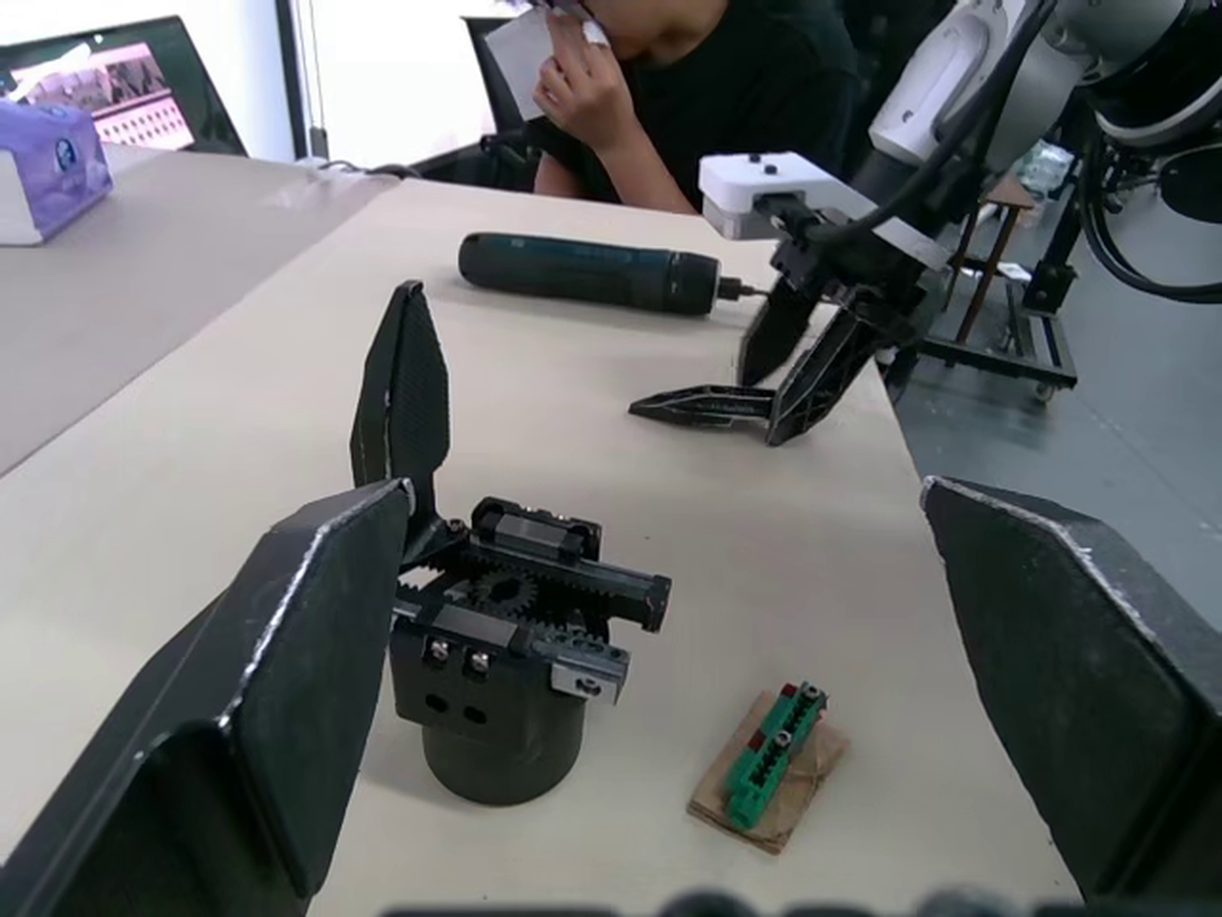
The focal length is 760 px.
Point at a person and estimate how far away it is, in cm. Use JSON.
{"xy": [669, 98], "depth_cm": 89.0}
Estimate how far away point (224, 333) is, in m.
0.423
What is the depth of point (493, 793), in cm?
20.6
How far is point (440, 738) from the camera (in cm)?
20.2
